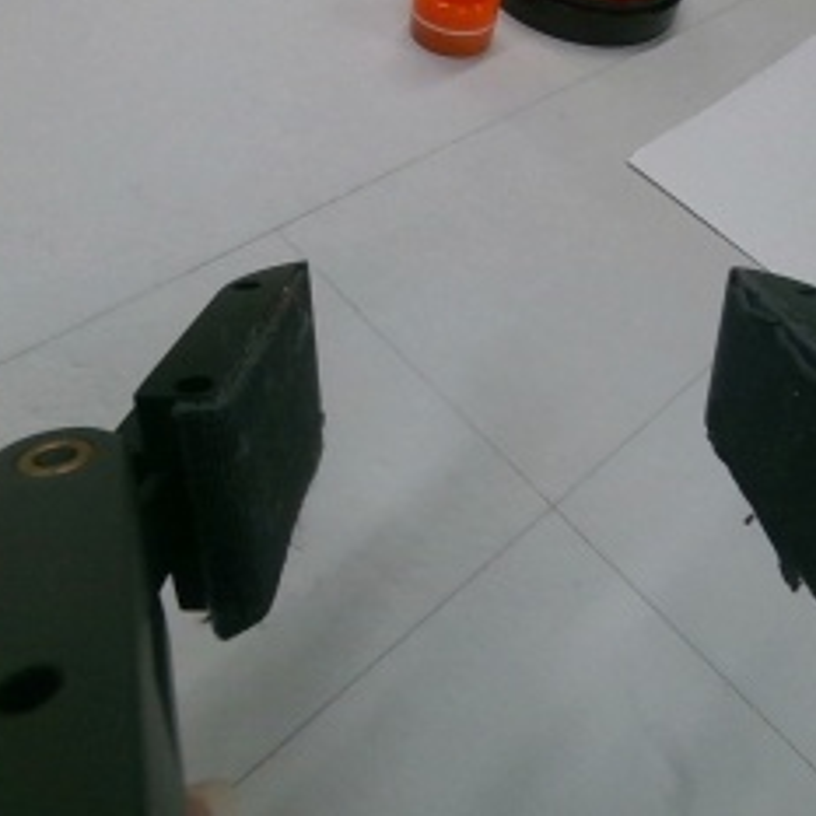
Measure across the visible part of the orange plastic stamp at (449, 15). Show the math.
Real size ≈ 2.4 cm
Endpoints: (415, 15), (495, 15)
Size in pixels = 495 - 415 = 80 px
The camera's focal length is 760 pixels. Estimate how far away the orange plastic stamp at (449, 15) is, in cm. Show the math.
Depth = focal length × real size / size in pixels = 760 × 2.4 / 80 = 22.8 cm
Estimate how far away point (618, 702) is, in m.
0.132
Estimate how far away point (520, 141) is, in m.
0.211
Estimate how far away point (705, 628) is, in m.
0.142
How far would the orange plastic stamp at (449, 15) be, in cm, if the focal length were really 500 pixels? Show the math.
Depth = focal length × real size / size in pixels = 500 × 2.4 / 80 = 15.0 cm
